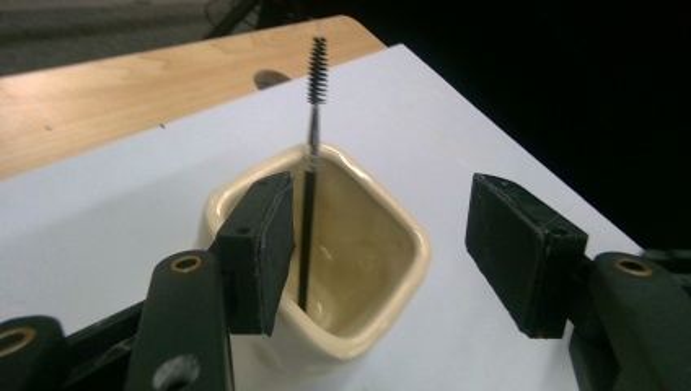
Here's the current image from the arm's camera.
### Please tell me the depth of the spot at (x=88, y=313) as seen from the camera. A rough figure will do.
19 cm.

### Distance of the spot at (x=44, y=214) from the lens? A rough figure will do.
20 cm.

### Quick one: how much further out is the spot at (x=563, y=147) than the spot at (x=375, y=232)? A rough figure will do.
43 cm.

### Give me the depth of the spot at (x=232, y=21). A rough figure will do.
143 cm.

